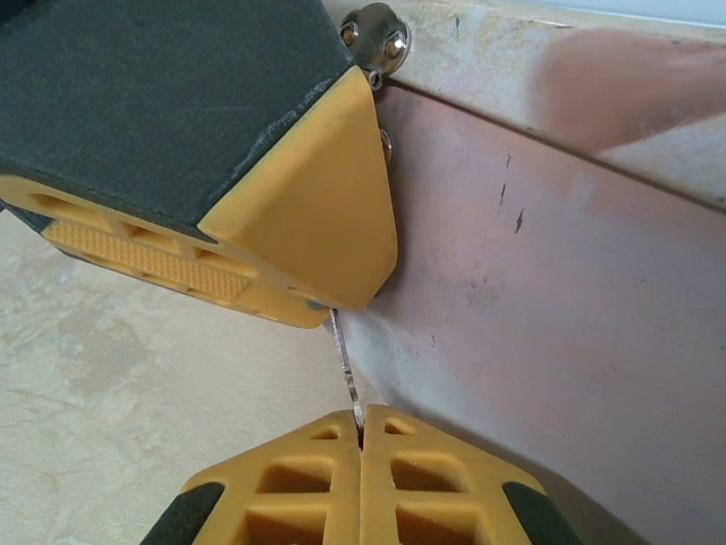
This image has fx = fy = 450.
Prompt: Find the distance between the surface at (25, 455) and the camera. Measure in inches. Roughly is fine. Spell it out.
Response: Eight inches

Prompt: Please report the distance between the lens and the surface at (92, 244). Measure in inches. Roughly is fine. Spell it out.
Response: Four inches

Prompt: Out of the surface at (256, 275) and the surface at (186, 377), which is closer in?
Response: The surface at (256, 275)

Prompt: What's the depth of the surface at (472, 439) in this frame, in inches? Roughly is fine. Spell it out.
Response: Three inches

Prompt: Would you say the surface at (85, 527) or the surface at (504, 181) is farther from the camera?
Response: The surface at (85, 527)

